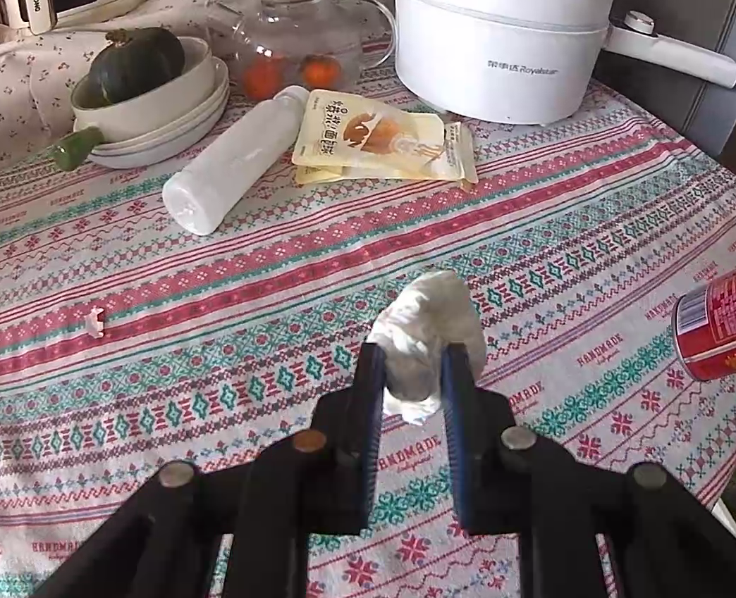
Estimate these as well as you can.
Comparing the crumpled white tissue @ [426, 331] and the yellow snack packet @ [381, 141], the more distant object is the yellow snack packet.
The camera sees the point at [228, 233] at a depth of 31 centimeters.
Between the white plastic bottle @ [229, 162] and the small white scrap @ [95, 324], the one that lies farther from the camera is the white plastic bottle.
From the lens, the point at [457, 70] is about 33 centimeters away.
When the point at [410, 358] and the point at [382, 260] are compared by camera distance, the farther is the point at [382, 260].
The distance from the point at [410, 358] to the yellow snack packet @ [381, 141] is 27 centimeters.
